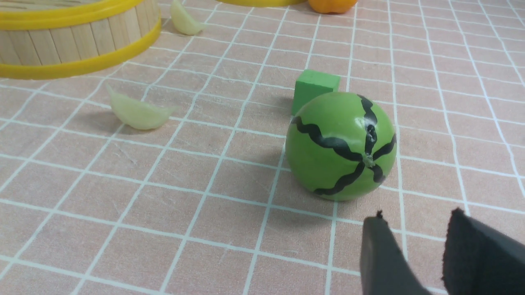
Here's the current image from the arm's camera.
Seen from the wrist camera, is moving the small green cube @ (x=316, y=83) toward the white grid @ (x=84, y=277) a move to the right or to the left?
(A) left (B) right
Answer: A
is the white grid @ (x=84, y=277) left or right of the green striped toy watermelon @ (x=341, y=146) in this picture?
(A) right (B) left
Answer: B
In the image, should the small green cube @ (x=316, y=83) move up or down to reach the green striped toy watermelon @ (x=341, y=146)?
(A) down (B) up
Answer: A
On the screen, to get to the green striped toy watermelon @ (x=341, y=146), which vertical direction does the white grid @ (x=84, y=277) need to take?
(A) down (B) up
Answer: B
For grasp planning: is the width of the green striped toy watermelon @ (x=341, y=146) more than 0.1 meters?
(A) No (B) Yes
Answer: A
